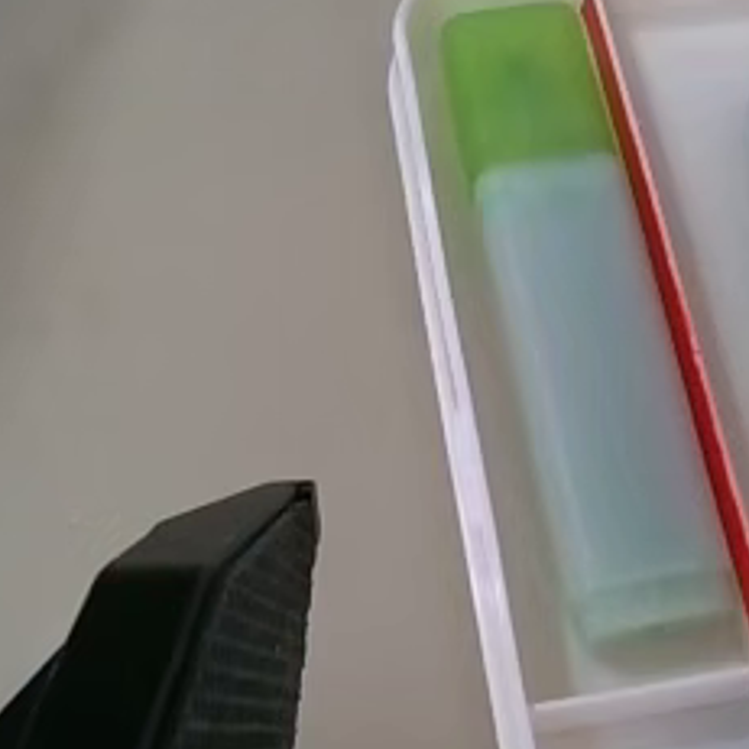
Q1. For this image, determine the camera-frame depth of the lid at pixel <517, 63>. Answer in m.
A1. 0.238 m.

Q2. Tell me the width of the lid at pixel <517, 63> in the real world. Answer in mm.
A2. 28 mm.

